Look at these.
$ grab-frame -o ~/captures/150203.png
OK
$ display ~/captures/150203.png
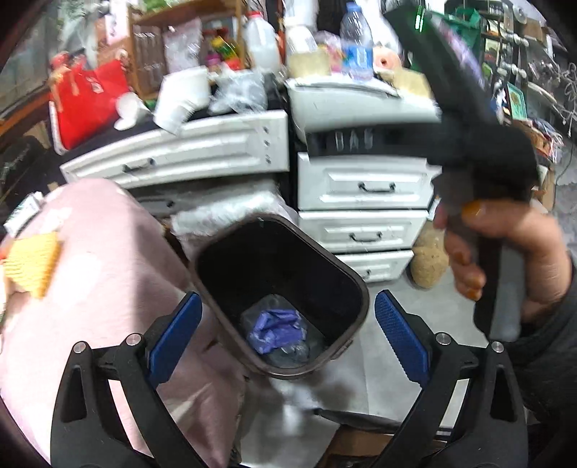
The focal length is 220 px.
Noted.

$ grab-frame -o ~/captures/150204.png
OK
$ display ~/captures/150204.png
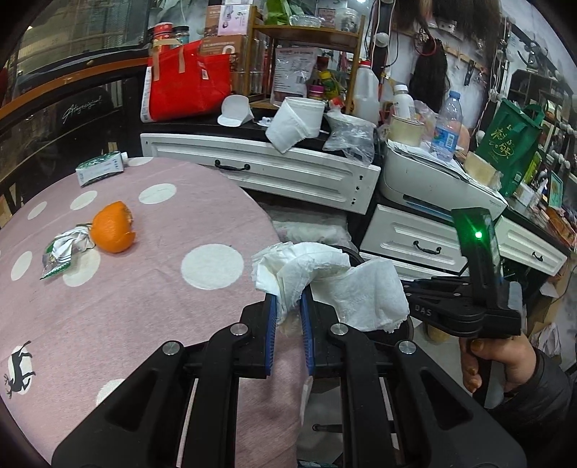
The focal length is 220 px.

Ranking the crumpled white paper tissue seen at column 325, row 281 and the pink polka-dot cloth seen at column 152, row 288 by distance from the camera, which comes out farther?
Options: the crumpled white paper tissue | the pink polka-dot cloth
the pink polka-dot cloth
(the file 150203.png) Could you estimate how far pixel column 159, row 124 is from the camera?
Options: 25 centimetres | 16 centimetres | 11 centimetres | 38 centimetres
38 centimetres
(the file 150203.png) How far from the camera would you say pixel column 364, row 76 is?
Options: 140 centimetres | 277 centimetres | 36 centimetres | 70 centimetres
36 centimetres
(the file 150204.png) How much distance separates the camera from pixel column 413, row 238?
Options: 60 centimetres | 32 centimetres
60 centimetres
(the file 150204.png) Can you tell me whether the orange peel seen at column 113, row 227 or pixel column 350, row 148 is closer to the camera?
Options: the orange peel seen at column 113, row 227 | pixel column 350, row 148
the orange peel seen at column 113, row 227
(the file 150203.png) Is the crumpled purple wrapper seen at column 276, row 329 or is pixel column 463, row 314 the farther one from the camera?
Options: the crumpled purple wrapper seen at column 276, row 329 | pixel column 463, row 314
pixel column 463, row 314
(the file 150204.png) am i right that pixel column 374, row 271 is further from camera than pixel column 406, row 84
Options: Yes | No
No
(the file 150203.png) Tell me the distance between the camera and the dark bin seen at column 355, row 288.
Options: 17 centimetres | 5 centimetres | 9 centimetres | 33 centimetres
33 centimetres
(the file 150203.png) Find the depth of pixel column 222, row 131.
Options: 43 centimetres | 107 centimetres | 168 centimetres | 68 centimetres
43 centimetres
